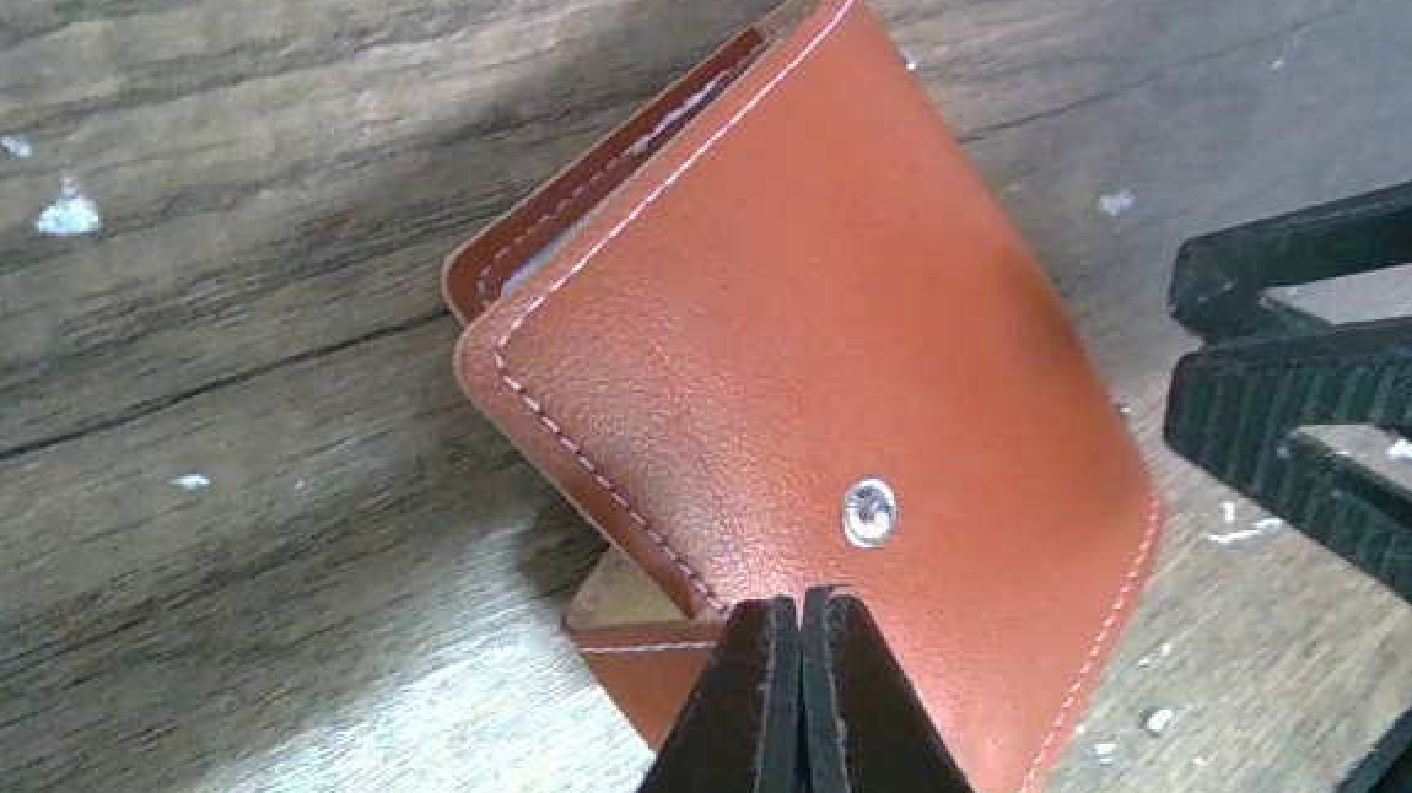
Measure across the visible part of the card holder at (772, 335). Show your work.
Actual span ≈ 8.4 cm
Opposite edges: (570, 631), (1061, 310)
Span in pixels = √((1061 - 570)² + (631 - 310)²) = 587 px
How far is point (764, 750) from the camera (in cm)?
6.3
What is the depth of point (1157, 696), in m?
0.193
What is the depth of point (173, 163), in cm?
10.2
